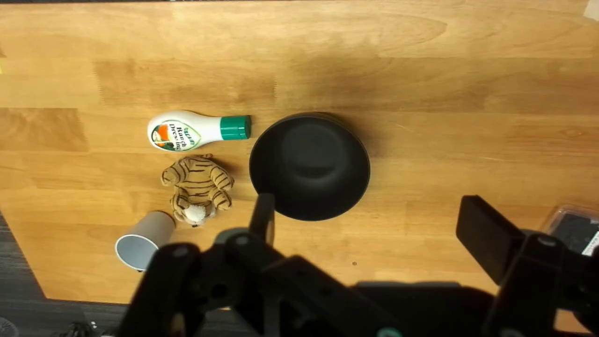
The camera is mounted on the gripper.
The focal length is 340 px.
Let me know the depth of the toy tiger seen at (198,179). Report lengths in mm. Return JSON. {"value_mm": 522}
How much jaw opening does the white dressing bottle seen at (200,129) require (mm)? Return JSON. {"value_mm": 47}
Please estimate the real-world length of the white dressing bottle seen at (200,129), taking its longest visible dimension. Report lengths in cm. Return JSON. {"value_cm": 15.0}
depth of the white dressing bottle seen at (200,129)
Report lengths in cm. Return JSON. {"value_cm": 49.6}
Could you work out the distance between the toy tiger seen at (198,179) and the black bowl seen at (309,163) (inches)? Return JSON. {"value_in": 6.8}
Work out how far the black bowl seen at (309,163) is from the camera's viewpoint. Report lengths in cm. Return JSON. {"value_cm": 54.1}
